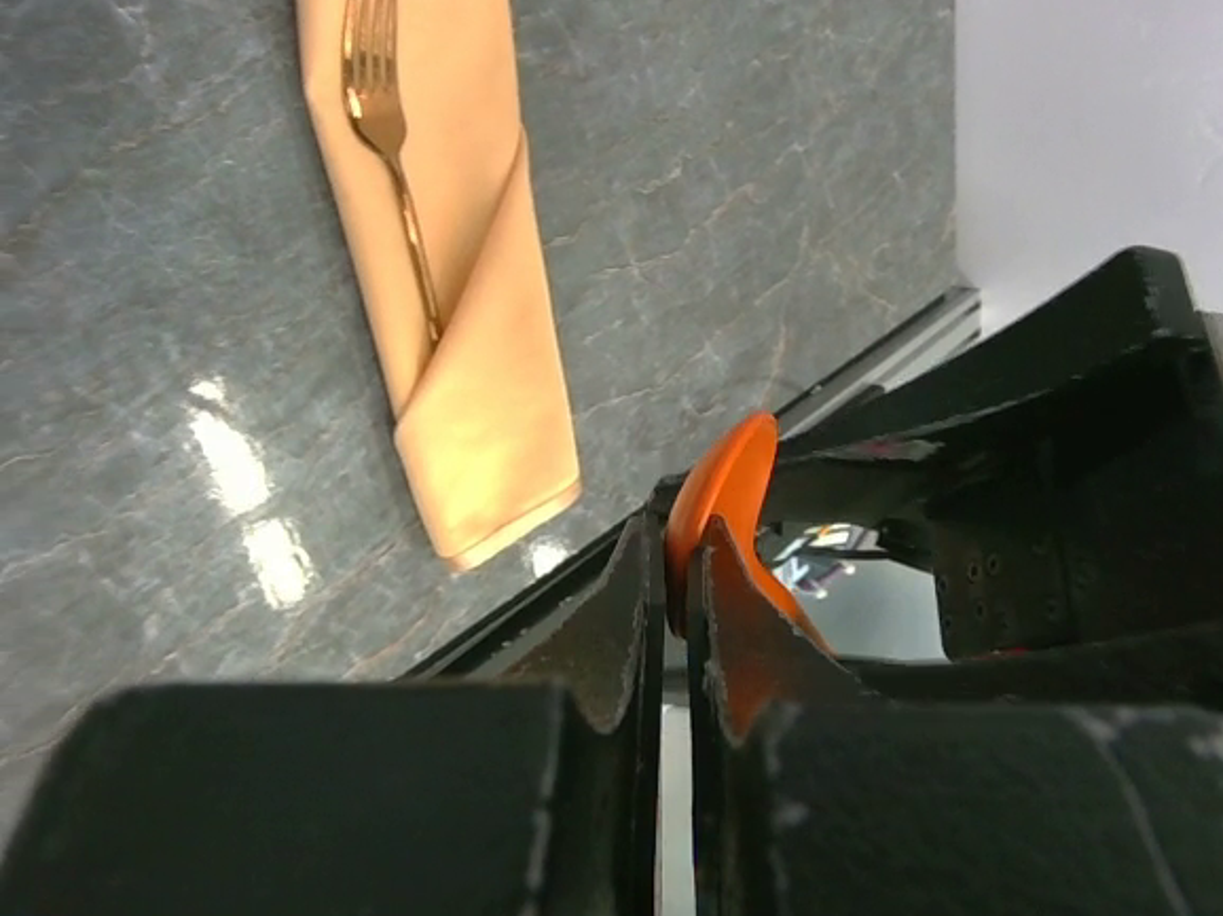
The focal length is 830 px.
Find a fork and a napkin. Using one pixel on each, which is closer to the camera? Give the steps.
Fork: at (373, 106), depth ≈ 31.3 cm
Napkin: at (481, 400), depth ≈ 36.5 cm
Depths: 31.3 < 36.5
Closer to the camera: fork
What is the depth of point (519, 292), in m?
0.370
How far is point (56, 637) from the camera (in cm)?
27.8
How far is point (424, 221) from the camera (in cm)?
33.7
